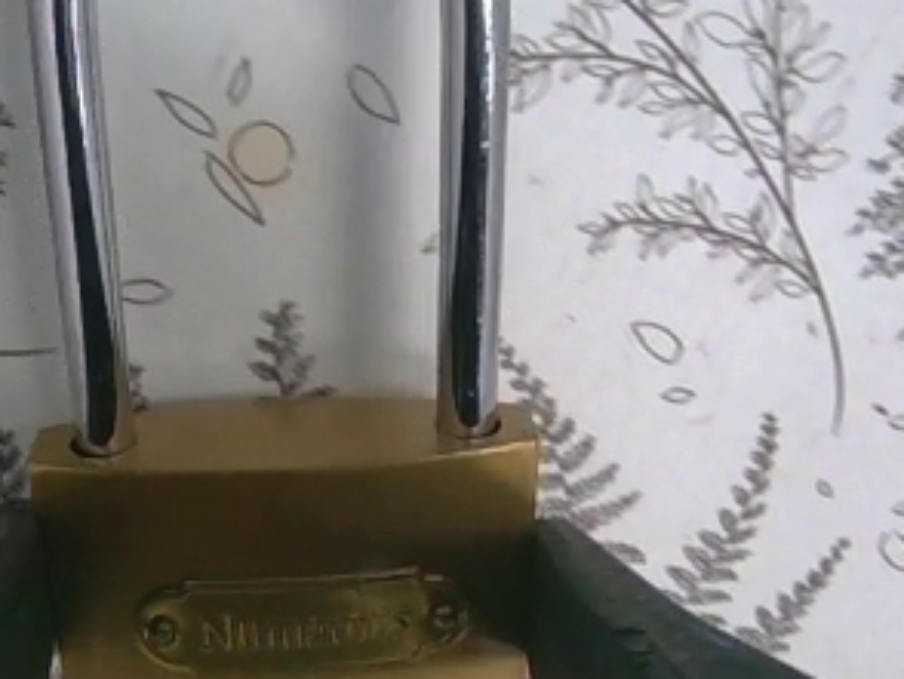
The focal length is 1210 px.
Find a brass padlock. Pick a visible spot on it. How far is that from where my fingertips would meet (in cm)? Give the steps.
Where the fingertips would meet: pixel (290, 541), depth ≈ 14.9 cm
Brass padlock: pixel (281, 637), depth ≈ 13.9 cm
Forward = object depth - fingertip depth = 13.9 - 14.9 = -1.0 cm
Right of the fingertips ≈ -0.1 cm
Down from the fingertips ≈ 1.0 cm
Straight-line distance = sqrt(forward^2 + right^2 + down^2) = sqrt((-1.0)^2 + (-0.1)^2 + 1.0^2) = 1.4 cm
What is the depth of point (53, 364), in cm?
14.4
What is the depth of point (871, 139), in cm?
14.9
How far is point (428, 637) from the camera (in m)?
0.141
